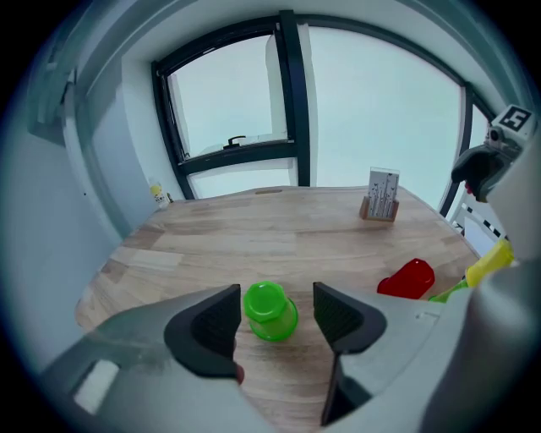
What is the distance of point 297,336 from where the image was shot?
5.52 inches

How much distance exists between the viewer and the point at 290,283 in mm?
211

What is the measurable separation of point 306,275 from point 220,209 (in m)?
0.406

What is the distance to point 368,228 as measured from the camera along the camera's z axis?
0.292m

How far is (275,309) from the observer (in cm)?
12.3

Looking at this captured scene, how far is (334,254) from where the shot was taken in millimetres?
248

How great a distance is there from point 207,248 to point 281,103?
2.758 feet

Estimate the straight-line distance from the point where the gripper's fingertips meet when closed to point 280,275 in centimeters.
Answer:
12.9

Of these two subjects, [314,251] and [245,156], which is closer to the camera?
[314,251]

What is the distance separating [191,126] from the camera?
2.324 ft

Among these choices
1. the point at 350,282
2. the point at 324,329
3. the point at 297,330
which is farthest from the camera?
the point at 350,282

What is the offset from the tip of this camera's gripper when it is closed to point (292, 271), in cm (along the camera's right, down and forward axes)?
(2.9, 4.7, 12.1)

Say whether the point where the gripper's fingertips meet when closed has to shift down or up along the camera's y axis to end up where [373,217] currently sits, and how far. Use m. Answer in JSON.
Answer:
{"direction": "up", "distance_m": 0.058}

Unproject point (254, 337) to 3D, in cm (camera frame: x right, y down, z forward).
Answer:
(-2.7, 17.1, 14.4)

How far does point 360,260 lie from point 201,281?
33.0cm

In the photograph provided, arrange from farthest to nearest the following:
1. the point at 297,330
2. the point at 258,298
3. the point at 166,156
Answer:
1. the point at 166,156
2. the point at 297,330
3. the point at 258,298

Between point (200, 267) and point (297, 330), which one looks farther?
point (200, 267)

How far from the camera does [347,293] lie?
0.257 feet

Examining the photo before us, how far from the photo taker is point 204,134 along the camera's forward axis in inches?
29.39

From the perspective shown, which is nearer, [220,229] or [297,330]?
[297,330]

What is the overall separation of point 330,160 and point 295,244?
750 millimetres

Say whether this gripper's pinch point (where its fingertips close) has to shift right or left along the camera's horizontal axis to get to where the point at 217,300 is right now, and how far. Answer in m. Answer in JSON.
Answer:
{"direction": "left", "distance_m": 0.045}

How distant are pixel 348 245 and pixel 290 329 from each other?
0.210 m

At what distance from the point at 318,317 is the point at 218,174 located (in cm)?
99.6

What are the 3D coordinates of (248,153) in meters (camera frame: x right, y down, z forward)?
(-0.157, -0.421, 0.753)

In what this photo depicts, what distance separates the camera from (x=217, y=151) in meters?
0.775

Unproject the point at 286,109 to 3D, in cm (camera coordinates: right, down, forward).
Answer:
(7.3, -59.7, 56.4)
